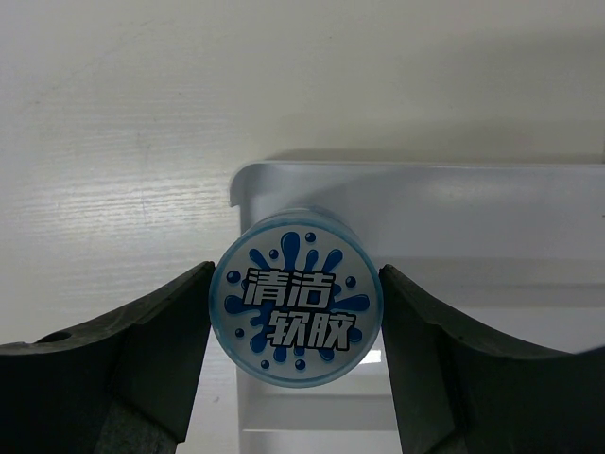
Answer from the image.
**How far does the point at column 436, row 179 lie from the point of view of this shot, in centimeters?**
That's 22.5 centimeters.

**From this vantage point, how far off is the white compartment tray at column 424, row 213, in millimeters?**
The depth is 229 millimeters.

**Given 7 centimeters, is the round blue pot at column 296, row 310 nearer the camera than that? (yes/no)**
no

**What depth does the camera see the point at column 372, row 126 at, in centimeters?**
It's roughly 21.9 centimeters from the lens.

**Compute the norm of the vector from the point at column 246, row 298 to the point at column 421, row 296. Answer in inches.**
It's about 2.3 inches.

